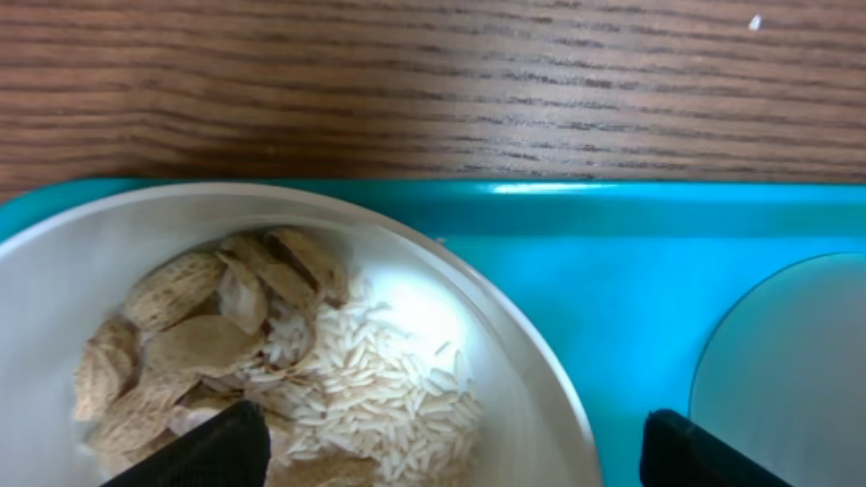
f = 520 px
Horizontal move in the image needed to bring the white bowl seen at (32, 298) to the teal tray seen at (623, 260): right.
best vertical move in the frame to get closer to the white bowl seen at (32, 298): up
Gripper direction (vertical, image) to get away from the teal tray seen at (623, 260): down.
